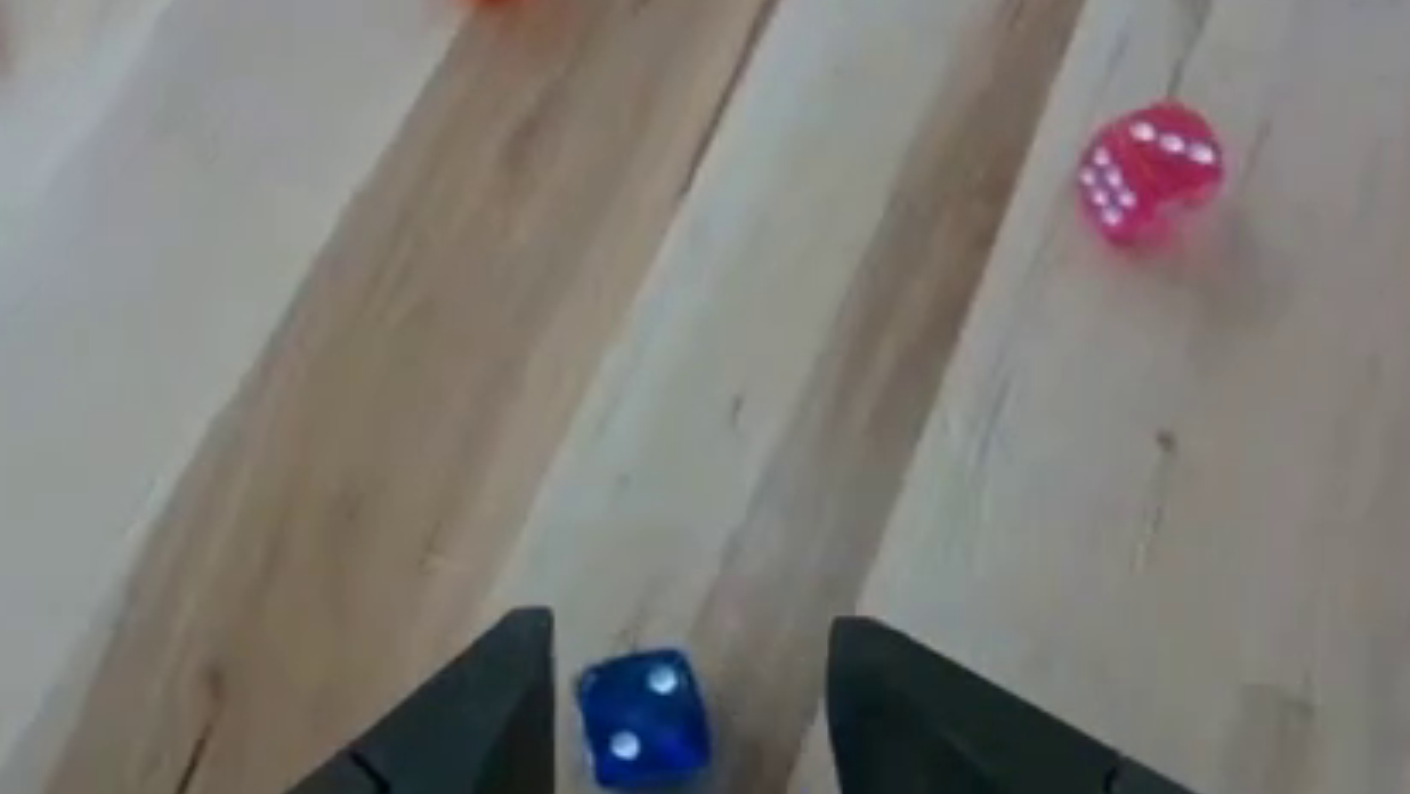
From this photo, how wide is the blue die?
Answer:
1.4 cm
